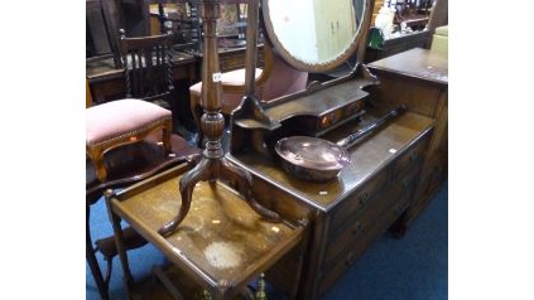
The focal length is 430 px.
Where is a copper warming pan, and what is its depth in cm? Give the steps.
Pixel: (323, 151)
Edge pixels: (283, 167), (404, 110)
Span in the image = sqrt((404 - 283)^2 + (167 - 110)^2) = 134 px
Actual span: about 56.5 cm
Depth = focal length * actual span / span in the image = 430 * 56.5 / 134 = 181.3 cm
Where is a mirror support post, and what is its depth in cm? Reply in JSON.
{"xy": [251, 25], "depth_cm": 169.5}
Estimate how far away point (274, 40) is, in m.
1.785
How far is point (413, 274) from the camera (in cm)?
259.8
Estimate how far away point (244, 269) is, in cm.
149.0
